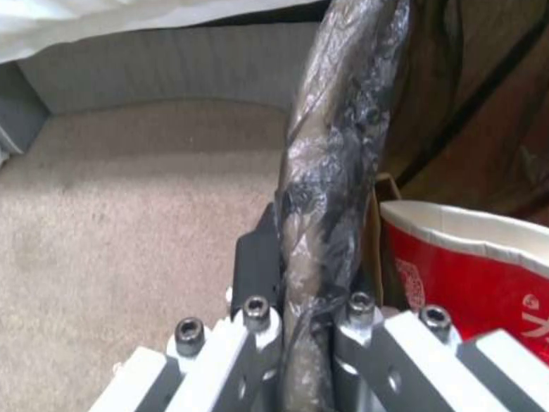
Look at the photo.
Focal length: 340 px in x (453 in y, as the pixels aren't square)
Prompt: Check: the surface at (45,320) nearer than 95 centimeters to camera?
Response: Yes

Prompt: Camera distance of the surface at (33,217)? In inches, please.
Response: About 26.1 inches

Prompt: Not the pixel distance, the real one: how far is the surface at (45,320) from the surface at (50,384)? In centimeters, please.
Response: About 8.9 centimeters

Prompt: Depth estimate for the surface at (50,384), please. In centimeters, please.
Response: About 51.4 centimeters

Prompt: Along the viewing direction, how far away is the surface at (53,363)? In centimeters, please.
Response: About 52.9 centimeters

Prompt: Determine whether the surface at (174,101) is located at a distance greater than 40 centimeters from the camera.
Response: Yes

